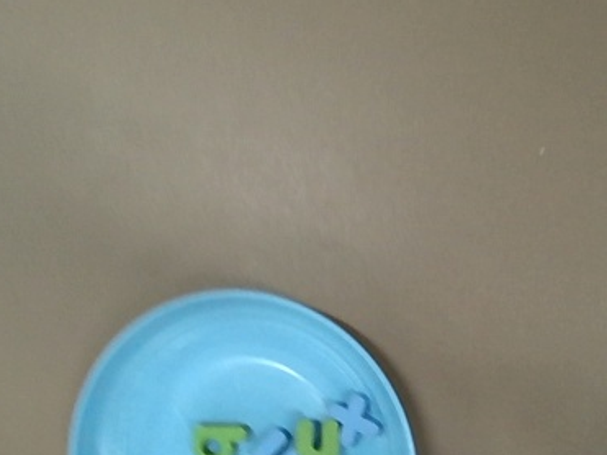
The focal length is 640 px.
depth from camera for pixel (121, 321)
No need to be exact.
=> That's 15 in.
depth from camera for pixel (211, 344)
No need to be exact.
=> That's 14 in.
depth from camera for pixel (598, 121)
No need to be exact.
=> That's 13 in.
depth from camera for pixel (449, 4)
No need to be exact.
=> That's 14 in.
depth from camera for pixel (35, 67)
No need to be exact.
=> That's 16 in.
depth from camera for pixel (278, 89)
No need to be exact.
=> That's 15 in.
